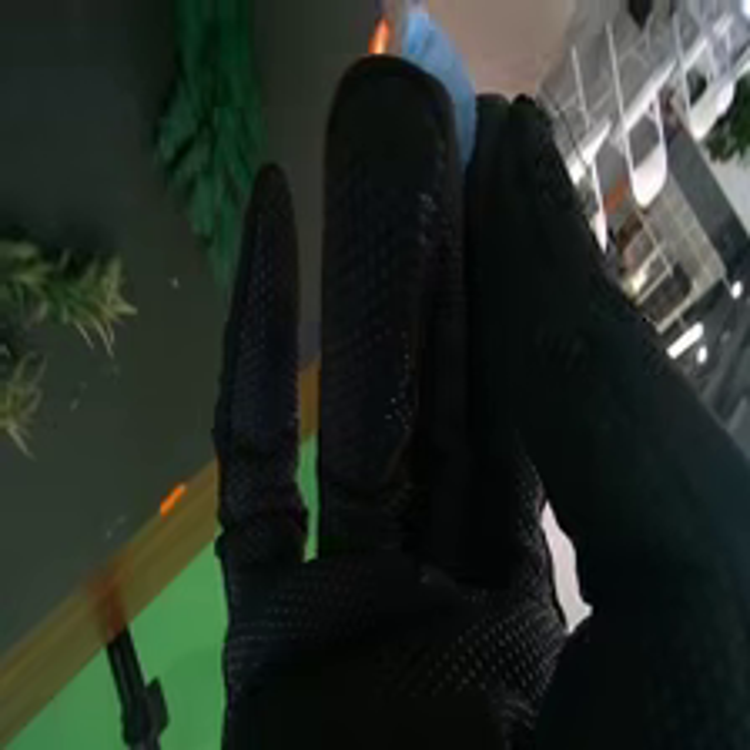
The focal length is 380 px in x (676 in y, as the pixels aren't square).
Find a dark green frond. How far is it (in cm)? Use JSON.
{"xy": [209, 125], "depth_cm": 14.9}
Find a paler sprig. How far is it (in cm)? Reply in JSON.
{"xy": [55, 299], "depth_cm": 14.1}
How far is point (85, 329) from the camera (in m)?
0.163
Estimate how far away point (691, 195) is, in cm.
412.5
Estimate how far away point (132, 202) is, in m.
0.151
